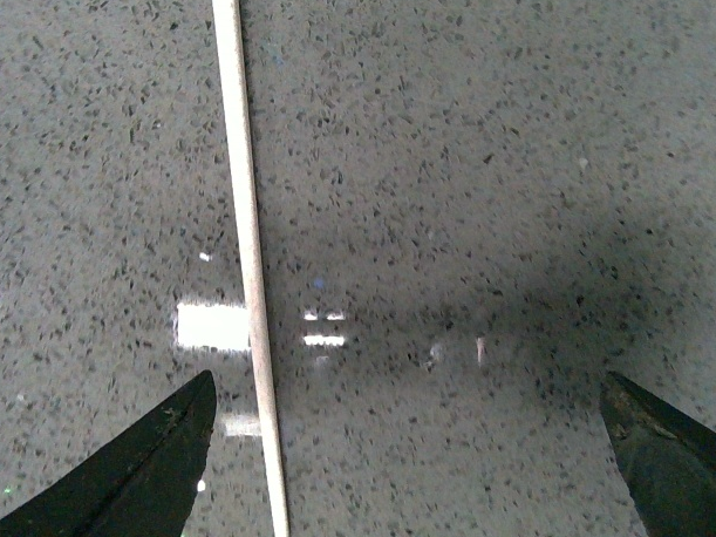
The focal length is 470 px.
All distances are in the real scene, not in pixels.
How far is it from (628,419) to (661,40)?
111mm

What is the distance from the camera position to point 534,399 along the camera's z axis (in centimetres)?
14.9

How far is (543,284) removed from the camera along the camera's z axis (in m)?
0.144

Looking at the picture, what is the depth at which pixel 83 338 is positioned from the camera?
15.1 centimetres

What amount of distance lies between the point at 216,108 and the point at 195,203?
29 millimetres

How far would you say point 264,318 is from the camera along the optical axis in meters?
0.146

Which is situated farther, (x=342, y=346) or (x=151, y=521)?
(x=342, y=346)

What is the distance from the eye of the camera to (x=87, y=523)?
0.060 metres

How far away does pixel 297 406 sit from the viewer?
15.2 centimetres

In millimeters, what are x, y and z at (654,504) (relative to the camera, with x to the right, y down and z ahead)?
(54, 43, 83)

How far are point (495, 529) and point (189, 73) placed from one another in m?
0.176

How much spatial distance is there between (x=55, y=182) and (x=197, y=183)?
45 millimetres

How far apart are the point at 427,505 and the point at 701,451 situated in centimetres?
10.1

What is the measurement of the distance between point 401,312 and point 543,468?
2.78 inches

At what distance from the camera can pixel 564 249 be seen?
142mm

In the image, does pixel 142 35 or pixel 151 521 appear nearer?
pixel 151 521

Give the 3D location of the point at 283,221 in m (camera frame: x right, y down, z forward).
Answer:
(-0.023, -0.015, 0.144)

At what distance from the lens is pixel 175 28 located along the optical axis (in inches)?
5.48

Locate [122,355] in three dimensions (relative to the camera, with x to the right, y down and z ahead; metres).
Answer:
(-0.077, 0.029, 0.151)

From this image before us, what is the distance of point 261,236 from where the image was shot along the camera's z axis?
145mm
